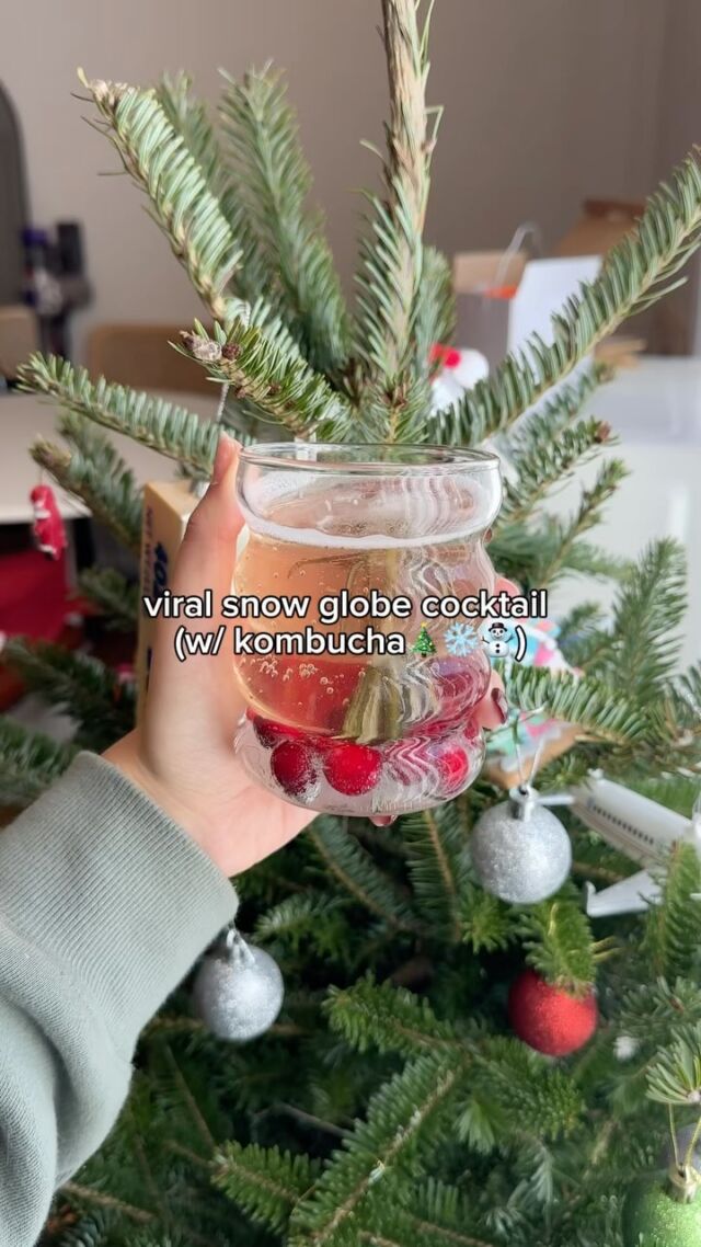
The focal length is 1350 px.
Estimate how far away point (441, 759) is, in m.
0.49
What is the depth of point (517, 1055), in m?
0.60
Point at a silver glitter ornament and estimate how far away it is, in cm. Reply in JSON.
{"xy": [520, 848], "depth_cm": 57.1}
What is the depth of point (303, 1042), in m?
0.67
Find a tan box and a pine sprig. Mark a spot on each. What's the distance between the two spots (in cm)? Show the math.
Tan box: at (159, 560), depth ~ 61.1 cm
Pine sprig: at (282, 216), depth ~ 60.1 cm
Gap across the image ~ 16.3 cm
Depth gap = 61.1 - 60.1 = 1.0 cm
Distance = sqrt(gap across the image**2 + depth gap**2) = sqrt(16.3**2 + 1.0**2) = 16.3 cm
